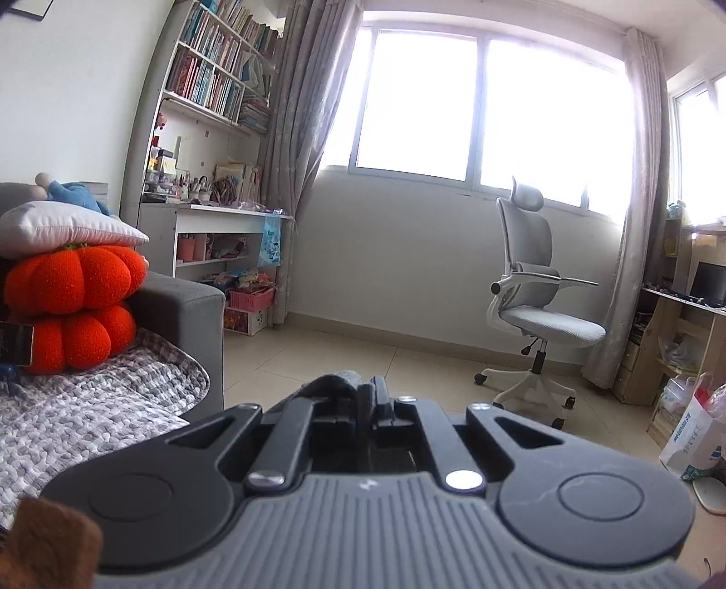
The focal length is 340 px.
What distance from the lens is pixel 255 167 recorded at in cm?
192.5

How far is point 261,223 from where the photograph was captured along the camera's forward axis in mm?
1735

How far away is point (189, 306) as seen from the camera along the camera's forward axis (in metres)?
0.692

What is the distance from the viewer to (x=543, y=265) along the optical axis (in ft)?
5.264

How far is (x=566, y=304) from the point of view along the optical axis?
5.983ft

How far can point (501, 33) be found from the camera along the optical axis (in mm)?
1656

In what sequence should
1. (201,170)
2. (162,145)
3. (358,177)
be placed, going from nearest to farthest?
1. (162,145)
2. (201,170)
3. (358,177)

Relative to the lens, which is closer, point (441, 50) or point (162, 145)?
point (162, 145)

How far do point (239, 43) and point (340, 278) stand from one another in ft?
5.388

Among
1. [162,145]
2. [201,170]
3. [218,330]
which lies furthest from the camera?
[201,170]

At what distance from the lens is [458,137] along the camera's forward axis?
191.2 cm

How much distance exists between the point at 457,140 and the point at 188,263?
173.9cm

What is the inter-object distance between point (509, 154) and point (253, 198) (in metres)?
1.648

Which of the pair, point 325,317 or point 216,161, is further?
point 325,317

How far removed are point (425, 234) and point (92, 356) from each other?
1854mm

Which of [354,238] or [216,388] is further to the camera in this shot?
[354,238]

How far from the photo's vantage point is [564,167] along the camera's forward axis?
5.863ft

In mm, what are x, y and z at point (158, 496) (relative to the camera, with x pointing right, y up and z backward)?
(-37, -35, -45)

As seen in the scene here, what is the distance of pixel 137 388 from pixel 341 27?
7.403 feet

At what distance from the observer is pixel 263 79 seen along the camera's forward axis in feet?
5.786

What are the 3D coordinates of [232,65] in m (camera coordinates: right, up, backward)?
(-0.744, 1.330, -1.456)

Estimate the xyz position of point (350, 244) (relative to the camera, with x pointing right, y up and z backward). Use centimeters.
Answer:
(-8.5, 36.2, -212.7)

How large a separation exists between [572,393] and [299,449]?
1.862 m
